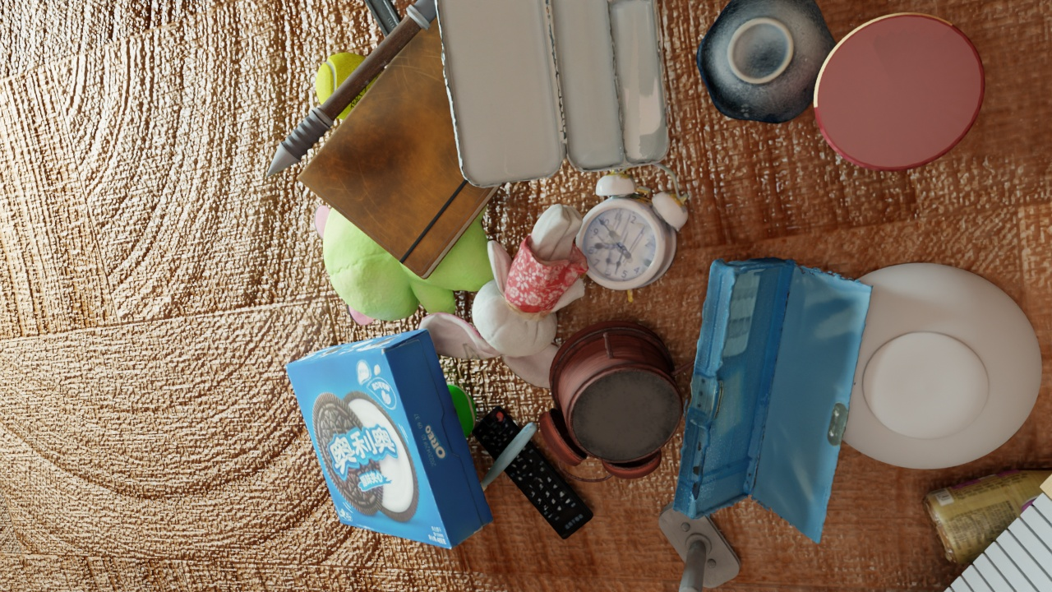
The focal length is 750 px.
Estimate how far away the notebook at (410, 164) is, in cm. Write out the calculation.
Edges: (437, 21), (305, 186)
Actual span ≈ 19.3 cm
Apparent span = √((437 - 305)² + (186 - 21)²) = 211 px
Distance = focal length × actual span / apparent span = 750 × 19.3 / 211 = 68.6 cm
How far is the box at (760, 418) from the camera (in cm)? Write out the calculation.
Edges: (771, 258), (722, 509)
Actual span ≈ 21.3 cm
Apparent span = √((771 - 722)² + (509 - 258)²) = 256 px
Distance = focal length × actual span / apparent span = 750 × 21.3 / 256 = 62.4 cm
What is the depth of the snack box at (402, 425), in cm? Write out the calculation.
Edges: (371, 338), (443, 547)
Actual span ≈ 22.6 cm
Apparent span = √((443 - 371)² + (547 - 338)²) = 221 px
Distance = focal length × actual span / apparent span = 750 × 22.6 / 221 = 76.7 cm
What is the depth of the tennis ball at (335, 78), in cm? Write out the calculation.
Edges: (342, 52), (342, 119)
Actual span ≈ 6.7 cm
Apparent span = 119 - 52 = 67 px
Distance = focal length × actual span / apparent span = 750 × 6.7 / 67 = 75.0 cm
